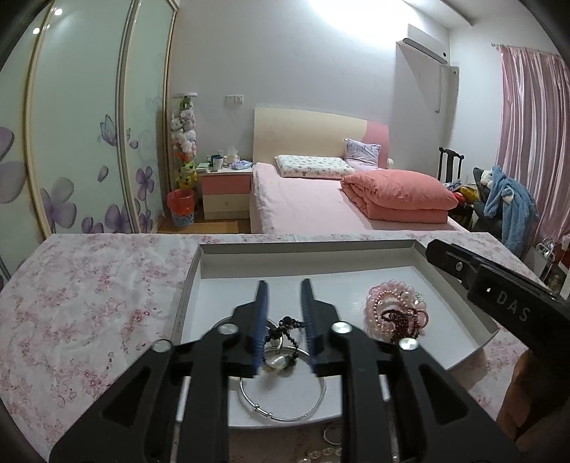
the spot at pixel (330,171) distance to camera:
178.5 centimeters
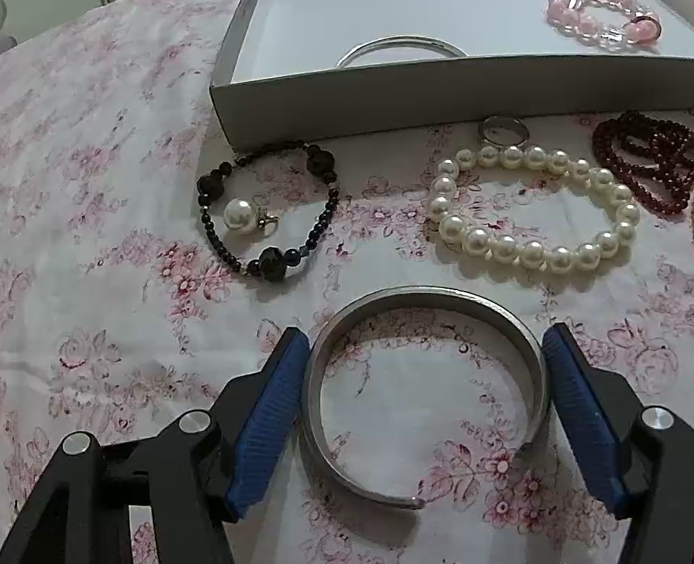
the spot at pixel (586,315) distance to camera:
12.4 centimeters
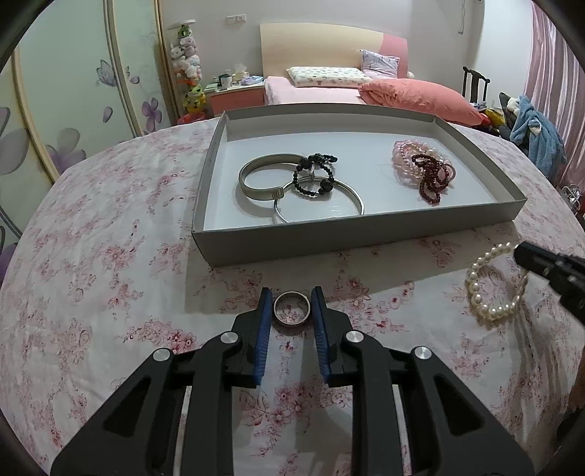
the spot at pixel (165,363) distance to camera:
6.0 centimeters
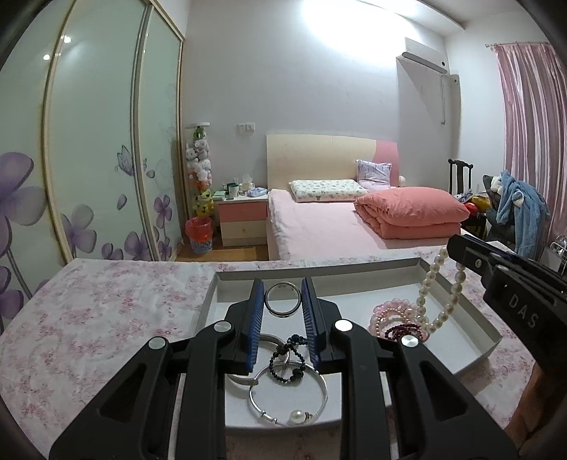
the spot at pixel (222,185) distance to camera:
218.0 centimeters
